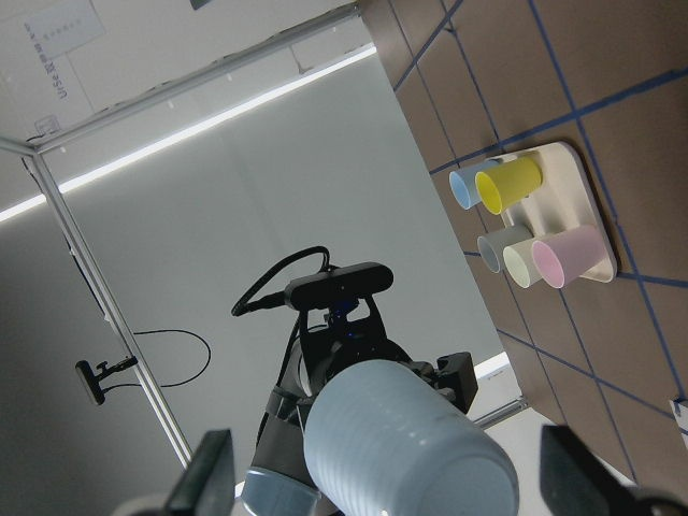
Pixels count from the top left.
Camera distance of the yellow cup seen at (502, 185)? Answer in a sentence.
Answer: Its depth is about 81.1 cm.
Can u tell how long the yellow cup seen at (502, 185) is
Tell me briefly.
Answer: Roughly 10.7 cm at its longest.
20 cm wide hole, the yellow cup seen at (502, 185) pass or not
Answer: Yes
